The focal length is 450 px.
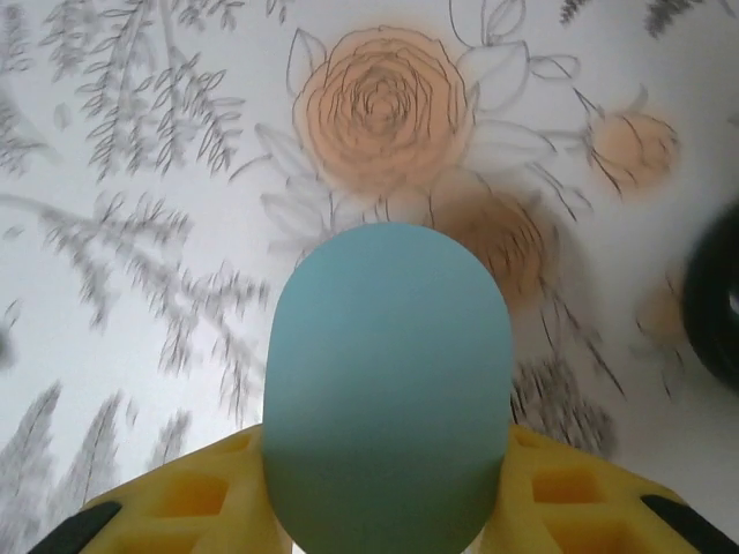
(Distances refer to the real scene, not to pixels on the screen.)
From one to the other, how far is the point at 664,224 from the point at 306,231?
83mm

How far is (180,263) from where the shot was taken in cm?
11.5

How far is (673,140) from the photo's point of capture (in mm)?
100

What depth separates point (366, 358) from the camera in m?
0.071

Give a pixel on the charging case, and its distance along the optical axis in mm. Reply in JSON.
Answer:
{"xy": [387, 382], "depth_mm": 70}

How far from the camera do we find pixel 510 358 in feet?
0.232

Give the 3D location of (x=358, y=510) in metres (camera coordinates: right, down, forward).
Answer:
(-0.002, 0.037, 0.070)

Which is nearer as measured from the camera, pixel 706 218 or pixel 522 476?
pixel 522 476

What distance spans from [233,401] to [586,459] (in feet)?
0.270

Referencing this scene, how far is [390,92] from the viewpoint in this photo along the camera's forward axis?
0.107m

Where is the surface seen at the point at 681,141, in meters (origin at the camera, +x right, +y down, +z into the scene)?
(0.069, -0.030, 0.100)

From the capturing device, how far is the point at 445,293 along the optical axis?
0.070 m

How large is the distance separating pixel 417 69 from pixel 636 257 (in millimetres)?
67

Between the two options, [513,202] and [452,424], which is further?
[513,202]

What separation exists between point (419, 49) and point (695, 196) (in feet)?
0.234

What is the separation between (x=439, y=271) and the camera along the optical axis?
0.070 metres

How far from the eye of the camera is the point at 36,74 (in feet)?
0.384
